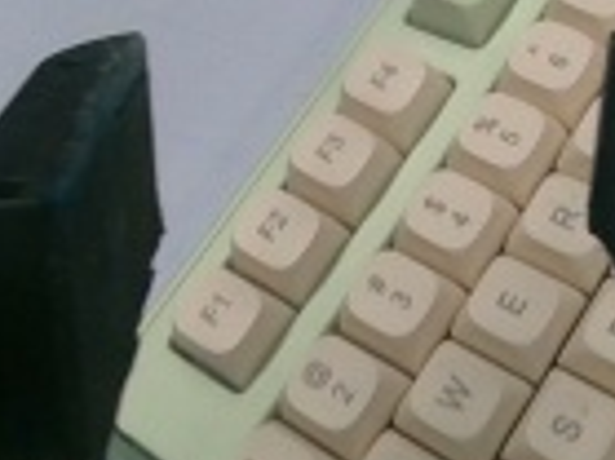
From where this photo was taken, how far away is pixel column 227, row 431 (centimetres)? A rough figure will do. ~18 cm
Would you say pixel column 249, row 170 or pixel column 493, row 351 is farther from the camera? pixel column 249, row 170
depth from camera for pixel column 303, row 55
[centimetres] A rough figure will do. ~26 cm
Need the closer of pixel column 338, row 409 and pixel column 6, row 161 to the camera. pixel column 6, row 161
